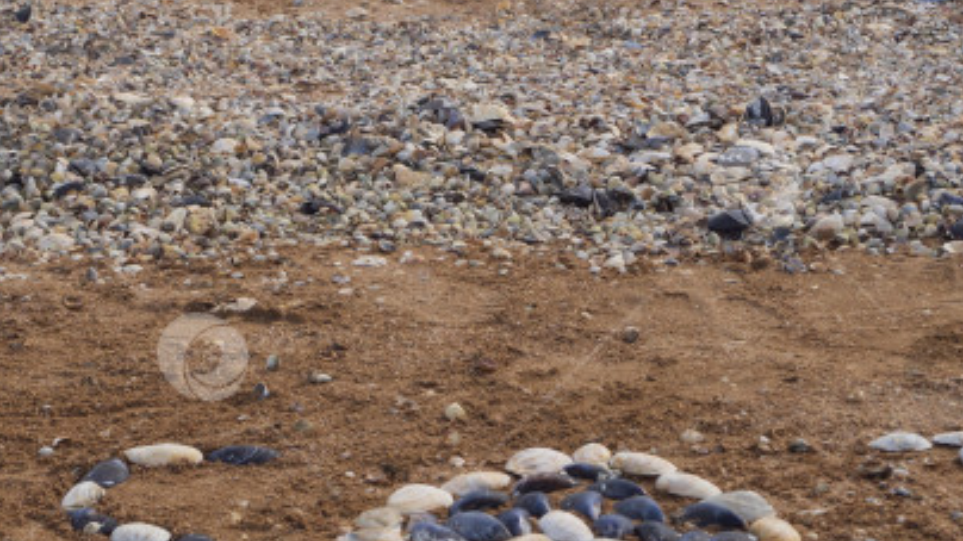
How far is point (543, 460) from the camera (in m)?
4.367
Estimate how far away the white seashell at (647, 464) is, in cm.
434.0
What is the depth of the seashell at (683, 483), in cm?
422.3
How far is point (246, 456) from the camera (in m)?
4.484
